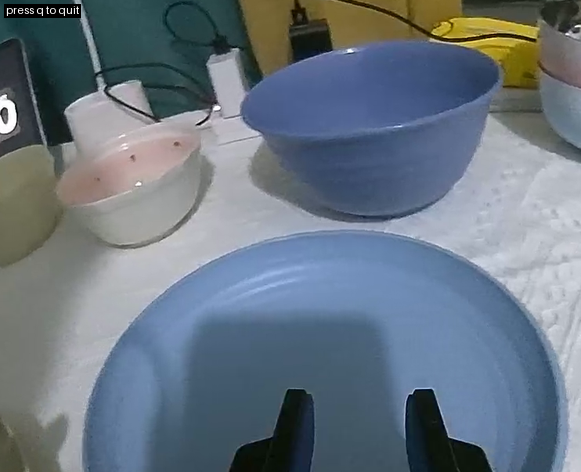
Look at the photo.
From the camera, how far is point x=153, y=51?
49.9 centimetres
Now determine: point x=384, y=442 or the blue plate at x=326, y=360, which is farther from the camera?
the blue plate at x=326, y=360
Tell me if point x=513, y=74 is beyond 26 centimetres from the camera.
yes
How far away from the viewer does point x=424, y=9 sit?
44.9 centimetres
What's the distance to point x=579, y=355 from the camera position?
19.2 centimetres
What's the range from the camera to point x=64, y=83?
51.5 centimetres
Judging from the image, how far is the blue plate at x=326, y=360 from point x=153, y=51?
42.0 centimetres
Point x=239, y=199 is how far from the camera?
37.6 centimetres
